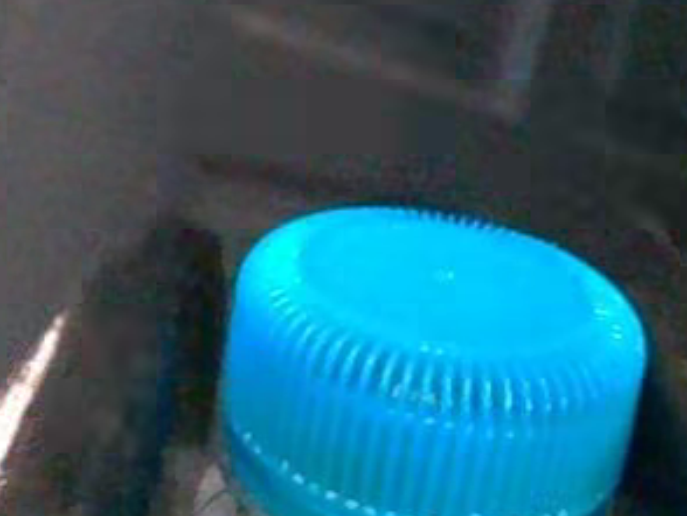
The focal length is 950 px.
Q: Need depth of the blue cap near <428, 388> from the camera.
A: 6.2 centimeters
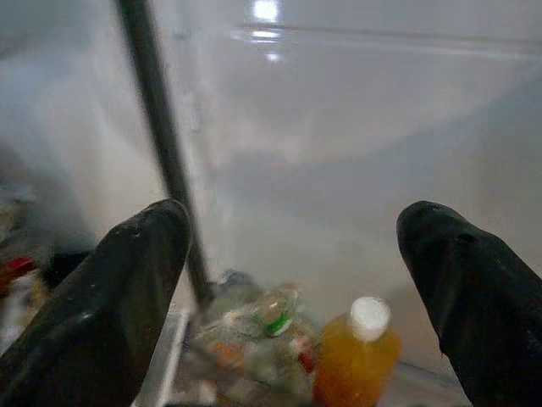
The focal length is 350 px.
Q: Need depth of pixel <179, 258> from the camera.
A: 9.4 centimeters
